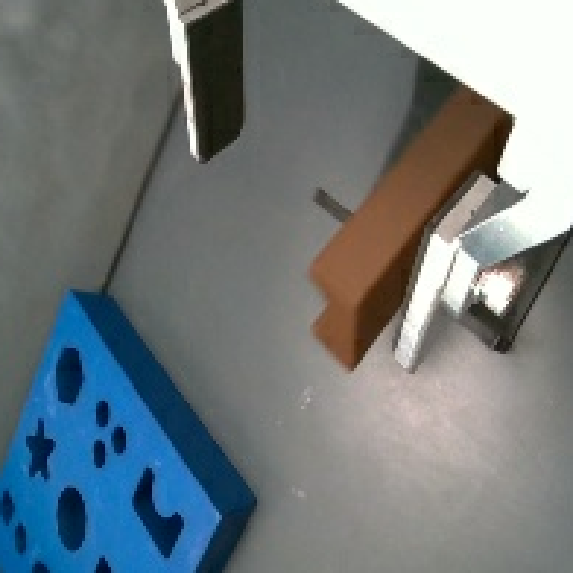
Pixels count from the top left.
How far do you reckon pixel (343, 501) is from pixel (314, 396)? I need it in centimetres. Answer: roughly 6.2 centimetres
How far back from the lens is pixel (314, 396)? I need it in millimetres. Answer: roughly 349 millimetres
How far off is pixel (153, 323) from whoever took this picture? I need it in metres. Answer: roughly 0.437 metres
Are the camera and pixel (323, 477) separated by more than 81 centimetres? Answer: no
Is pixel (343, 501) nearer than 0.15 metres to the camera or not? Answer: no
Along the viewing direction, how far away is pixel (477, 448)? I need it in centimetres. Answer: roughly 29.0 centimetres
